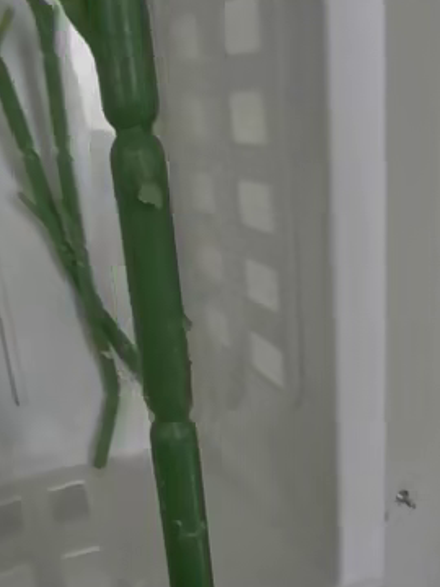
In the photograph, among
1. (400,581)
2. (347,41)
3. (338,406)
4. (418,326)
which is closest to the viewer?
(347,41)

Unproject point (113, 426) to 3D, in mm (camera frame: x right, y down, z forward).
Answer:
(-44, 55, 262)

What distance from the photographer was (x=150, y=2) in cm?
22.9

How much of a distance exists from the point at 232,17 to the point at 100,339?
128 millimetres

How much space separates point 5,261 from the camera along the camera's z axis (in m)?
0.23

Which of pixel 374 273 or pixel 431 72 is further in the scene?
pixel 431 72

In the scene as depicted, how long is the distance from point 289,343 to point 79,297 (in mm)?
92

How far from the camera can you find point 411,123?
11.21 inches

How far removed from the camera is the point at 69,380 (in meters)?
0.25

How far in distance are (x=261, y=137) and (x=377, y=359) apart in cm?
6.9

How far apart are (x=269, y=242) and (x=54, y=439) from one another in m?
0.13

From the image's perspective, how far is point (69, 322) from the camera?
24.5 centimetres

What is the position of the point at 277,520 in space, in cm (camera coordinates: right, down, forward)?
(2.0, 8.0, 22.4)

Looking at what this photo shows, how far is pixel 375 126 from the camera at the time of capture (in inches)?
6.17

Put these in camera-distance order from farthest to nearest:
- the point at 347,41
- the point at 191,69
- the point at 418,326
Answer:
the point at 418,326 > the point at 191,69 > the point at 347,41

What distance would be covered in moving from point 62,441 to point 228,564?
86mm

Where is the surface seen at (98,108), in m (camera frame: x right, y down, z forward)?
(-0.044, -0.066, 0.230)

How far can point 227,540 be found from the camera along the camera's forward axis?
0.22m

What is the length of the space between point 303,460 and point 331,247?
7.3 centimetres

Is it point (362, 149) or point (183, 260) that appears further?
point (183, 260)

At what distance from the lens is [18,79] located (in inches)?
8.57

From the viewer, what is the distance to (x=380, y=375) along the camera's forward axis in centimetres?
17.7

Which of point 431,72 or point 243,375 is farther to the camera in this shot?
point 431,72
